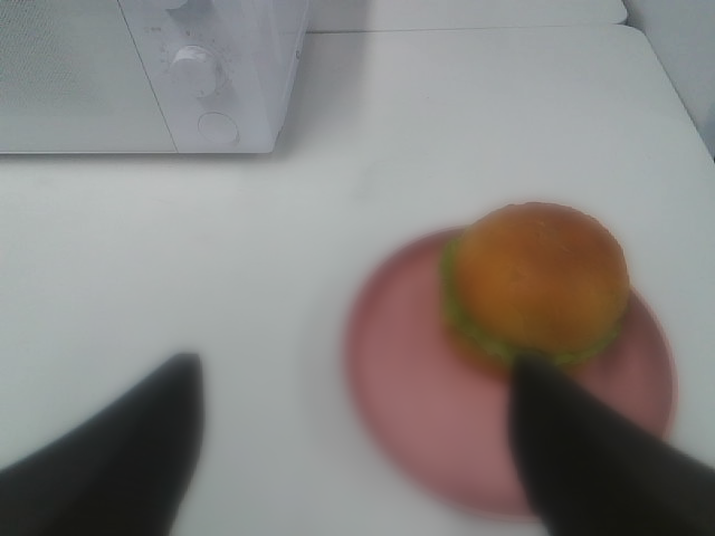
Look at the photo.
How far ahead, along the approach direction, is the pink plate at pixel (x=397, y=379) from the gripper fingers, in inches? 8.6 inches
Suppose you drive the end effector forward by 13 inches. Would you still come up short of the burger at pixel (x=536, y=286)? Nope
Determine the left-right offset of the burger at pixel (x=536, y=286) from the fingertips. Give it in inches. Right 4.2 inches
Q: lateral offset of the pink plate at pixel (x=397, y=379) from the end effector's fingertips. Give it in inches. Right 1.3 inches
